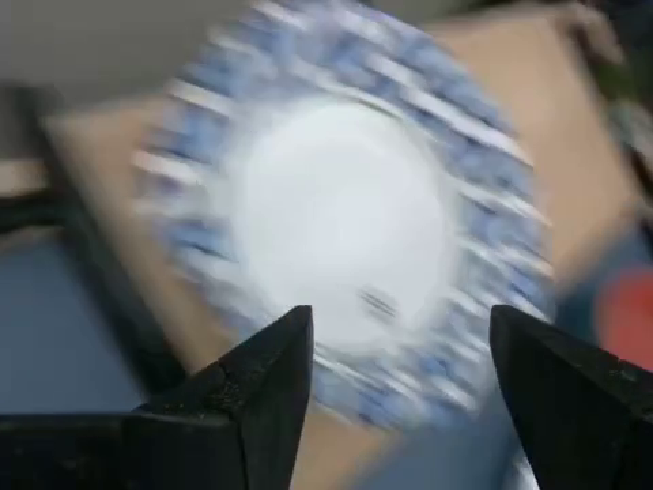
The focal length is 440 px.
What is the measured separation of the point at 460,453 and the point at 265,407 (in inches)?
15.65

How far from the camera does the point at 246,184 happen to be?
18.9 cm

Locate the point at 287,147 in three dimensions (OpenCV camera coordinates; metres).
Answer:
(-0.017, -0.044, 0.200)

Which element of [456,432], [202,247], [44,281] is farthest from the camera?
[456,432]

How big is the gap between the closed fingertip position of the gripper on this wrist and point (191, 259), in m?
0.10

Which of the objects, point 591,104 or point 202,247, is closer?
point 202,247

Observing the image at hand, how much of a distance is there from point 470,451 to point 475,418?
0.100ft

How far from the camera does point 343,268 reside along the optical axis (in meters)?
0.20

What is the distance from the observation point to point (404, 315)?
215mm

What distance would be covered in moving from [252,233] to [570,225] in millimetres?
251

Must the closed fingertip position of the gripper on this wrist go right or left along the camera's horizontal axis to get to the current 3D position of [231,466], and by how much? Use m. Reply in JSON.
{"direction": "left", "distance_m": 0.032}

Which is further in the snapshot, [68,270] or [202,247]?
[68,270]

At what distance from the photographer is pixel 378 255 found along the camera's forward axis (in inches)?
8.41

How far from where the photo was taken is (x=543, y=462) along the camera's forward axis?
79 mm

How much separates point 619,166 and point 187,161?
0.36 m

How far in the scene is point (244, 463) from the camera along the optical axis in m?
0.06

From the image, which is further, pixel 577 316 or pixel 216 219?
pixel 577 316

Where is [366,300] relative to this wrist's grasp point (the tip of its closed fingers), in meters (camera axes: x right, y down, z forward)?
(0.000, 0.006, 0.100)

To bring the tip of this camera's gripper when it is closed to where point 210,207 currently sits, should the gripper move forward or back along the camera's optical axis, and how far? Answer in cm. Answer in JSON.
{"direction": "forward", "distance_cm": 7.2}

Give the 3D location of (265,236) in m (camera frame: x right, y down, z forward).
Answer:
(-0.025, -0.004, 0.190)

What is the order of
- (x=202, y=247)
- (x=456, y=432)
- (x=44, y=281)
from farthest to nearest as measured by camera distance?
(x=456, y=432) → (x=44, y=281) → (x=202, y=247)

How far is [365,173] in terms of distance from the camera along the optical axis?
0.22 metres

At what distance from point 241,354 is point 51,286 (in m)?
0.26

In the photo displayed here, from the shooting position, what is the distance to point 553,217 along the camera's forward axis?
0.31 meters

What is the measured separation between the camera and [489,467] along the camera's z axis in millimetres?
415

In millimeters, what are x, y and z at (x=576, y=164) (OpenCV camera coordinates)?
(198, -64, 333)

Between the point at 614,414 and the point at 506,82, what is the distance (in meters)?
0.30
